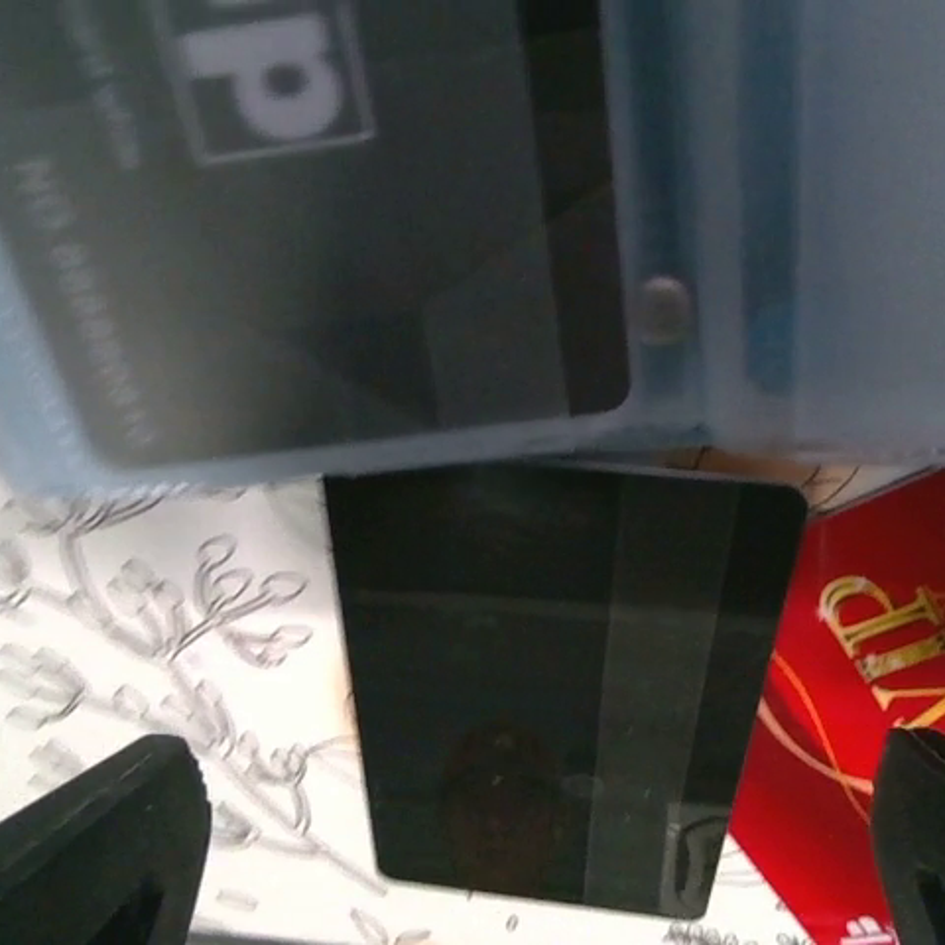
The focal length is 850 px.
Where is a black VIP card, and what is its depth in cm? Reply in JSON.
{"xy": [566, 591], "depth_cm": 10.1}
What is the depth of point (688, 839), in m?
0.123
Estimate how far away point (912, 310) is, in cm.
6.8
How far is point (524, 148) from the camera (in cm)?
6.9
